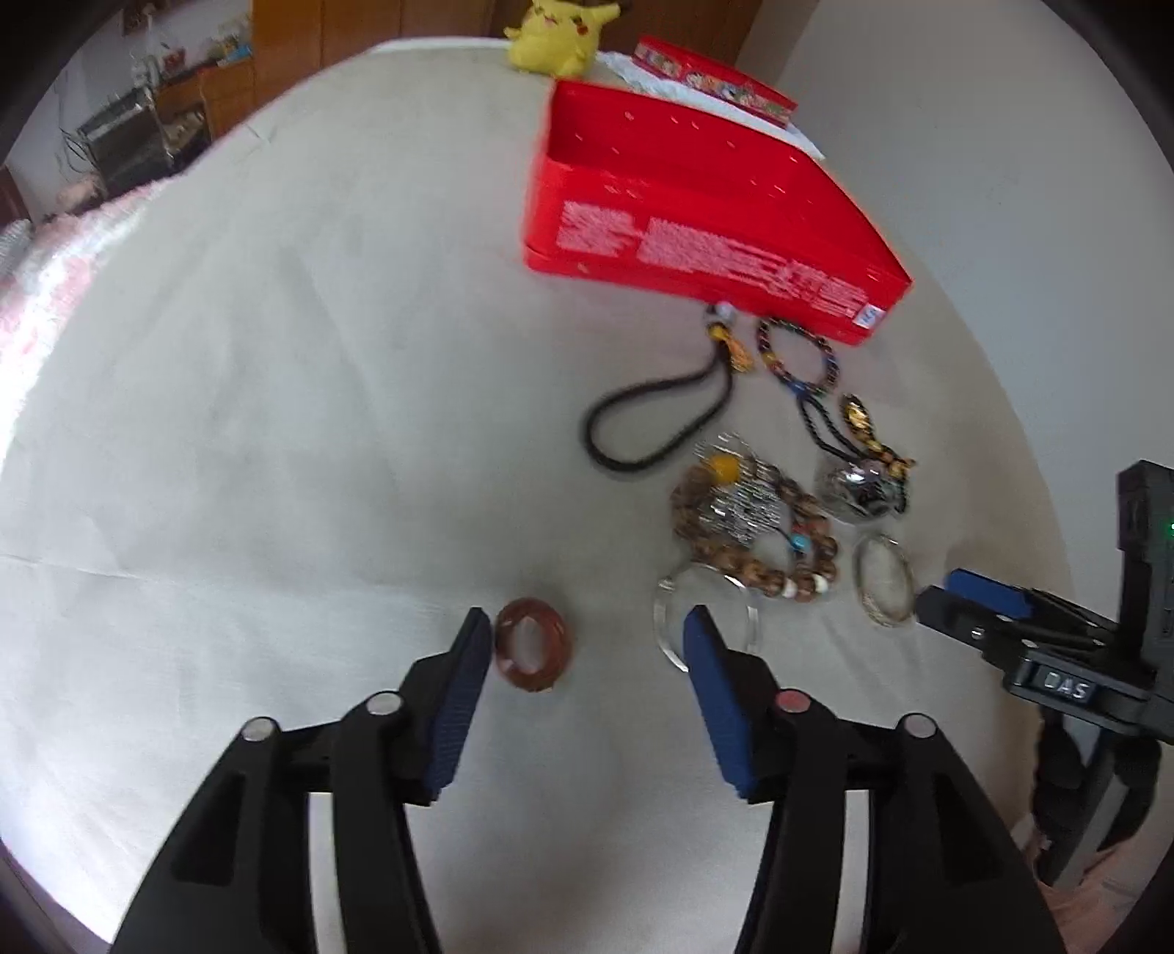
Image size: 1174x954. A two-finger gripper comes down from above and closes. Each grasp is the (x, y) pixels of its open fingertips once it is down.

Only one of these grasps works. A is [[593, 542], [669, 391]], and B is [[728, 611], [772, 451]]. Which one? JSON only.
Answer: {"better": "B", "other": "misses"}

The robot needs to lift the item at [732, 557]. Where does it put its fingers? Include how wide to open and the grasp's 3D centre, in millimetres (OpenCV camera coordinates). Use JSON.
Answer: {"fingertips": [[721, 594], [788, 473]], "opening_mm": 75, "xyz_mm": [74, 12, 184]}

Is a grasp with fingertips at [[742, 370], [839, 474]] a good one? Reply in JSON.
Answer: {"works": false, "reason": "finger_hits_object"}

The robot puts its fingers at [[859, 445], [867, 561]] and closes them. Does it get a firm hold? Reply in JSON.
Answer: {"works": true}

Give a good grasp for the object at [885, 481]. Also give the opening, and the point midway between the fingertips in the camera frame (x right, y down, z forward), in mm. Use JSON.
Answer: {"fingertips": [[846, 456], [867, 542]], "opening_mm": 48, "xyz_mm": [140, -1, 203]}

